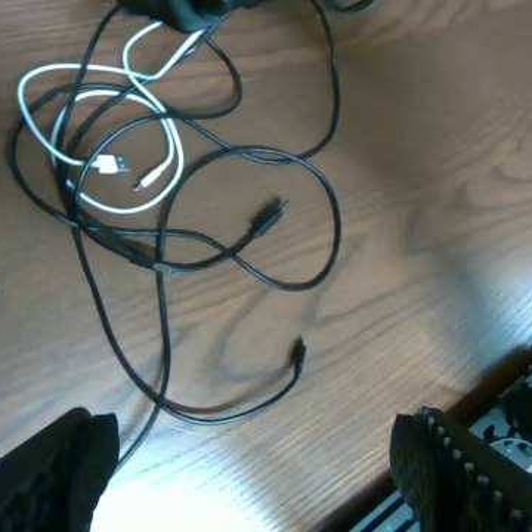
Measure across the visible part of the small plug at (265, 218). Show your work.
Real span ~ 4.3 cm
Edge pixels: (253, 231), (285, 200)
Apparent span = sqrt((285 - 253)**2 + (231 - 200)**2) = 45 px
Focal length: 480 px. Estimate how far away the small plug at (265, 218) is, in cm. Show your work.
Distance from the camera = focal length * real span / apparent span = 480 * 4.3 / 45 = 45.9 cm
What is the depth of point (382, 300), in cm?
46.6
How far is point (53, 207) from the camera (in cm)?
36.6
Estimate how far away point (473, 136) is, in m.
0.558
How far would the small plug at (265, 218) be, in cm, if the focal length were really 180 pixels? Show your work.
Distance from the camera = focal length * real span / apparent span = 180 * 4.3 / 45 = 17.2 cm
